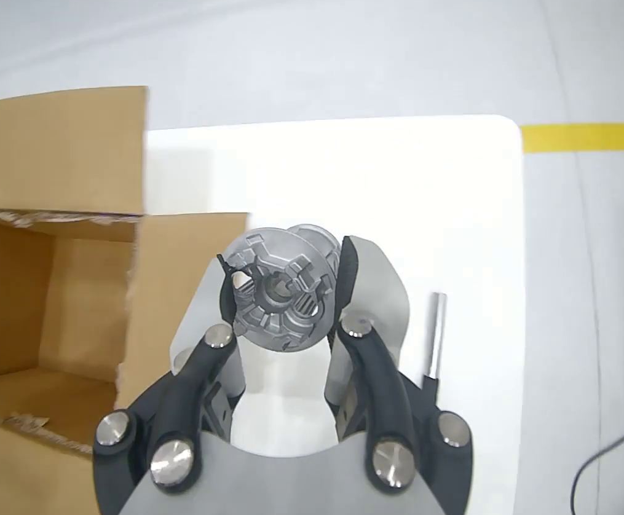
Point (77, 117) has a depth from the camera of twenty-seven centimetres.
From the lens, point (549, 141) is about ninety-three centimetres away.
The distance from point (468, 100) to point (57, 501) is one hundred twenty-nine centimetres.
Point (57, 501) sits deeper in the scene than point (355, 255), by fourteen centimetres.
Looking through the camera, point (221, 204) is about forty-four centimetres away.
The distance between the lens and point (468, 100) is ninety-eight centimetres.
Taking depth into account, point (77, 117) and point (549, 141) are one hundred twenty-two centimetres apart.
